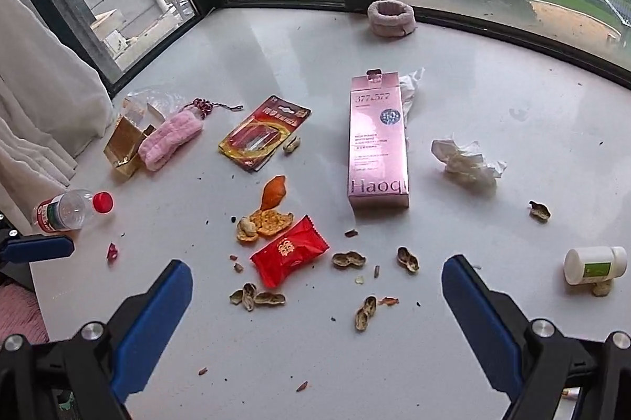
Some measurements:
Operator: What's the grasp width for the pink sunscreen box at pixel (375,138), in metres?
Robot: Around 0.06 m.
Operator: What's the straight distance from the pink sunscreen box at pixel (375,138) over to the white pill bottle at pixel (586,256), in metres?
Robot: Around 0.24 m.
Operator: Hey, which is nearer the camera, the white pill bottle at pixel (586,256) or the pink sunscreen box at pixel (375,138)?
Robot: The white pill bottle.
